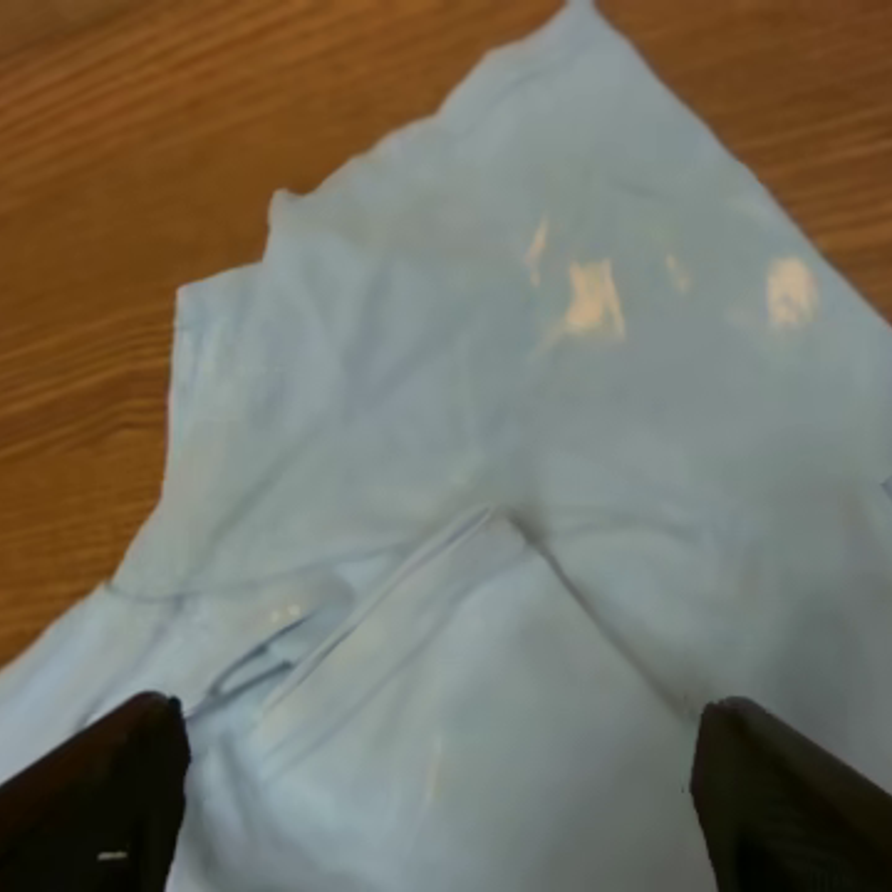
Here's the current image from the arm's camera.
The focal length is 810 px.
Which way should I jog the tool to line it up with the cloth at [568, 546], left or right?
right
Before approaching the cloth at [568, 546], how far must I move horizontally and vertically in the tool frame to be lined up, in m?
right 0.033, down 0.041
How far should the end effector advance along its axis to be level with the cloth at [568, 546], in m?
0.109
